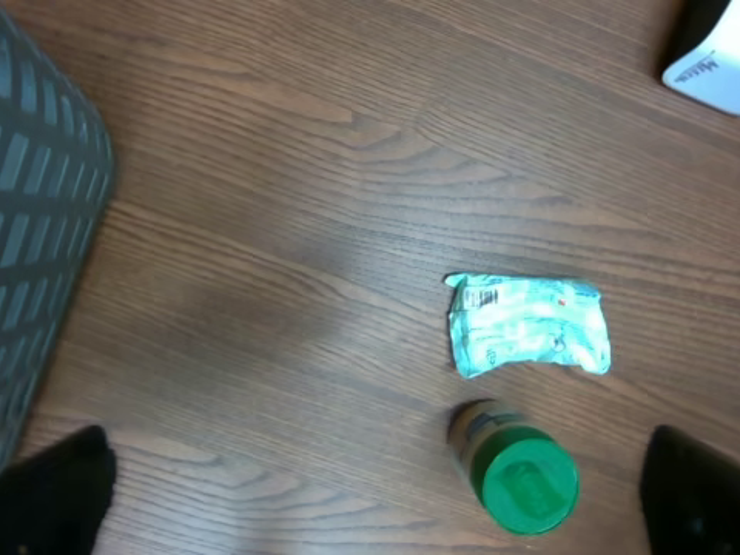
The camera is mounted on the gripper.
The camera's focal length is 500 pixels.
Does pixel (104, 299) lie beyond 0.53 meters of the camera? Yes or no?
No
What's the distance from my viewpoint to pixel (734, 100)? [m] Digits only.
0.394
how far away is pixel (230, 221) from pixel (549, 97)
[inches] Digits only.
10.5
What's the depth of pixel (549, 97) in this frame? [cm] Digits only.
39.8
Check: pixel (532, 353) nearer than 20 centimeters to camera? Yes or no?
No
